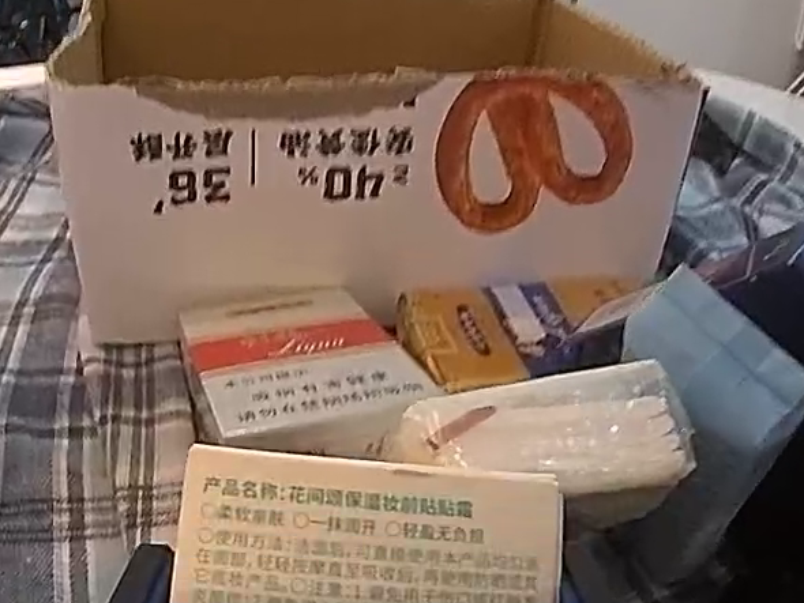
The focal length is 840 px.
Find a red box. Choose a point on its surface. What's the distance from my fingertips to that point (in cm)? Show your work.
Where the fingertips would meet: at (360, 563), depth ≈ 13.1 cm
Red box: at (288, 384), depth ≈ 21.2 cm
Forward = object depth − fingertip depth = 21.2 − 13.1 = 8.1 cm
Right of the fingertips ≈ -1.8 cm
Down from the fingertips ≈ -2.5 cm
Total distance = √(forward² + right² + down²) = √(8.1² + (-1.8)² + (-2.5)²) = 8.7 cm
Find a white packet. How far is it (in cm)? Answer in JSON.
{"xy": [555, 440], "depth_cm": 15.3}
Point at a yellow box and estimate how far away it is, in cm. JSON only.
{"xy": [474, 328], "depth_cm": 26.2}
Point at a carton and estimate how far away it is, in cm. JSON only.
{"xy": [363, 161], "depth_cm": 25.4}
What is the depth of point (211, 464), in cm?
10.6
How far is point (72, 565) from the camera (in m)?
0.200
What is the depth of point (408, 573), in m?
0.103
